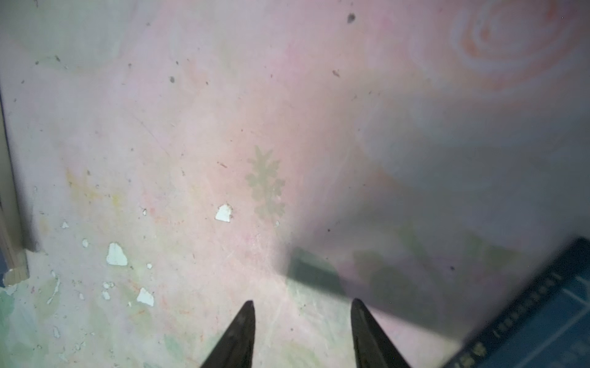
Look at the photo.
the thick blue book left-right relation to gripper:
right
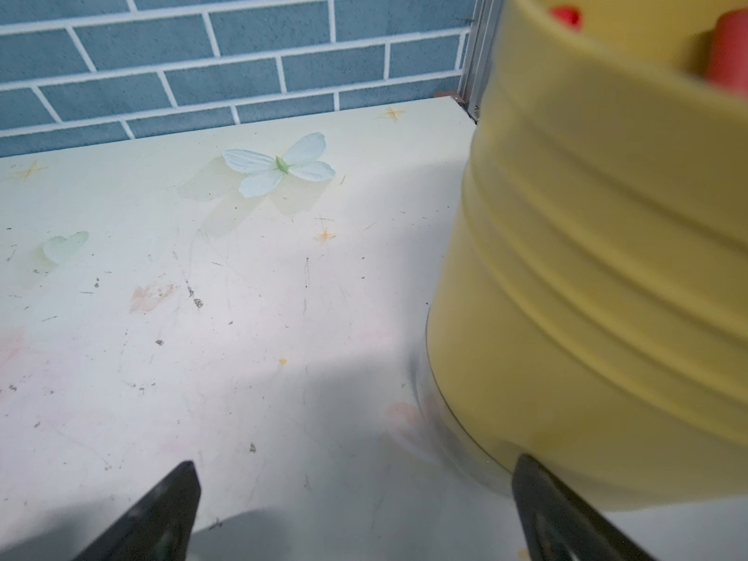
the yellow cup left-right relation to gripper:
right
